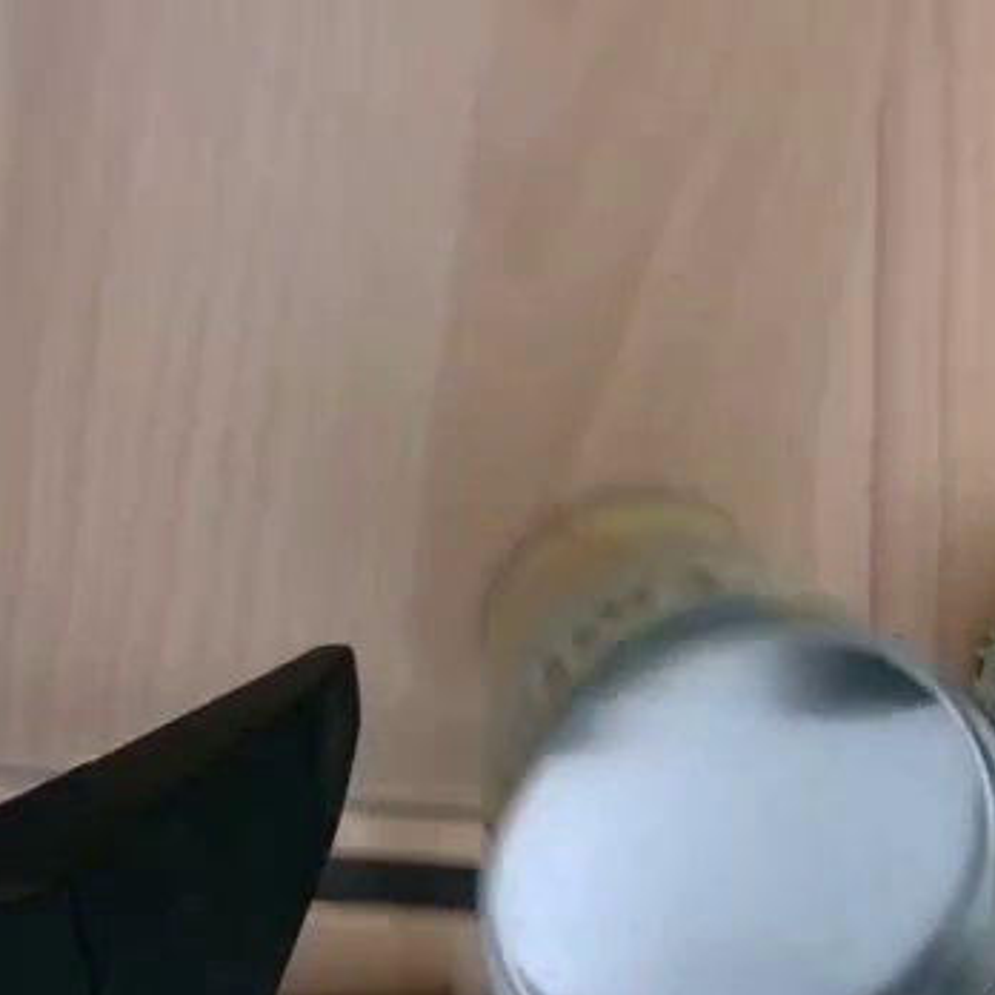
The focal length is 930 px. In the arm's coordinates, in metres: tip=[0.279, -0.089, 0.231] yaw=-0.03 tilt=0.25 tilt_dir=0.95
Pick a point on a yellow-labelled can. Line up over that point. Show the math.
Yellow-labelled can: at (733, 773)
Where the gripper would land: (699, 677)
Gap right in the picture ≈ 0.003 m
Gap up in the picture ≈ -0.011 m
Picture right, in the arm's axes = (cos(yaw), sin(yaw)) = (cos(-0.03), sin(-0.03)) = (1.000, -0.030)
Picture up, in the arm's axes = (-sin(yaw), cos(yaw)) = (0.030, 1.000)
Move = gap right × picture right + gap up × picture up = 0.003 × (1.000, -0.030) + (-0.011) × (0.030, 1.000) = (0.003, -0.011) m
Target = tip + move = (0.279, -0.089) + (0.003, -0.011) = (0.282, -0.100) m
Distance to move = √(0.003² + (-0.011)²) = 0.011 m
Lined up to begin with (within 0.02 m)? 0.011 < 0.02, so yes
